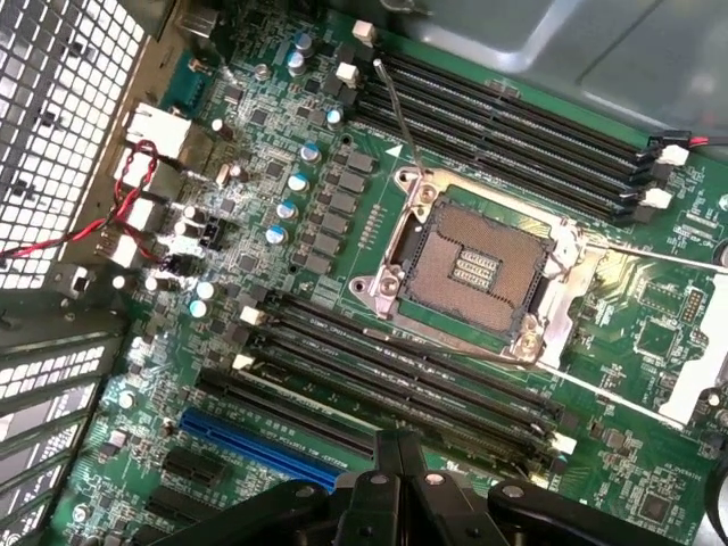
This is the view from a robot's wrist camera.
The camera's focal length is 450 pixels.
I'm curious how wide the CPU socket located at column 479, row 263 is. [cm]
5.8 centimeters
